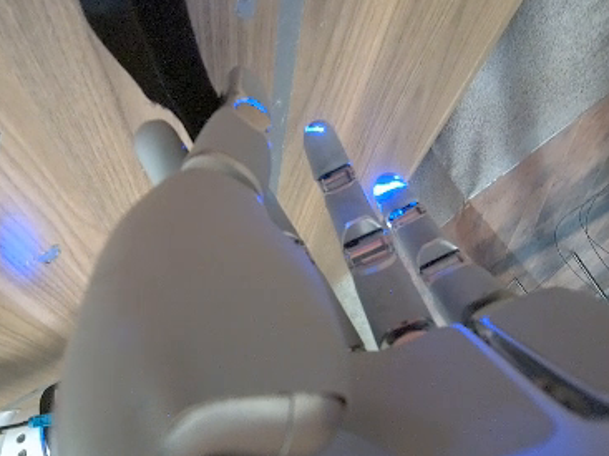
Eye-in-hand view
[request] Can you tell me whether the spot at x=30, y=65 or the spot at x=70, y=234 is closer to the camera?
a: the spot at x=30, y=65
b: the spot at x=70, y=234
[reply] a
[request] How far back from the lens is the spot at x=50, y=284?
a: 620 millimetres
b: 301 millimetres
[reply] b
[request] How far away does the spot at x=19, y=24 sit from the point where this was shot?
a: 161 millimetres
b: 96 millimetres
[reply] a
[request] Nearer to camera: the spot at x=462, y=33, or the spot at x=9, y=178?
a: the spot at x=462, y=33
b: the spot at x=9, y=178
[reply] b
